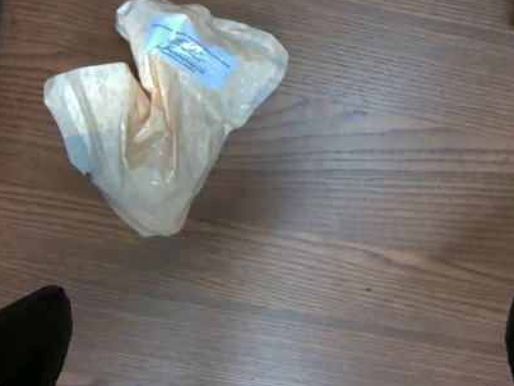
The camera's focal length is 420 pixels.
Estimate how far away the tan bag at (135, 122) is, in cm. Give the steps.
True span ≈ 16.1 cm
Edges: (94, 184), (209, 13)
Span in the image = √((209 - 94)² + (184 - 13)²) = 206 px
Distance = focal length · true span / span in the image = 420 · 16.1 / 206 = 32.8 cm
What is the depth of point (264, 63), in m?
0.33
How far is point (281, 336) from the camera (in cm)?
38.4
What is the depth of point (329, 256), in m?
0.38
